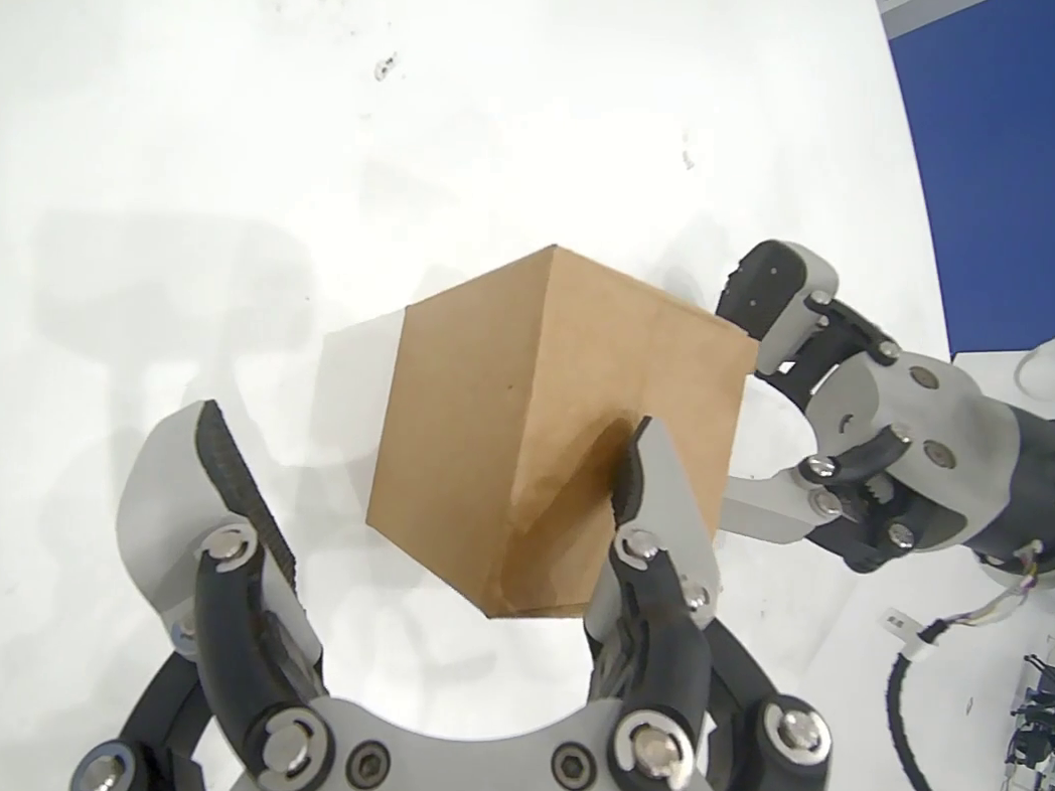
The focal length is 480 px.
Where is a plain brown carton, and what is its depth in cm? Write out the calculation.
Location: (525, 375)
Opposite edges: (515, 616), (597, 264)
Size in the image = √((597 - 515)² + (616 - 264)²) = 361 px
Real size ≈ 8.4 cm
Distance = focal length · real size / size in the image = 480 · 8.4 / 361 = 11.2 cm
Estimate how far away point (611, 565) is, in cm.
8.6
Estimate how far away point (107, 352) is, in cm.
13.0
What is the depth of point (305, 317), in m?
0.156
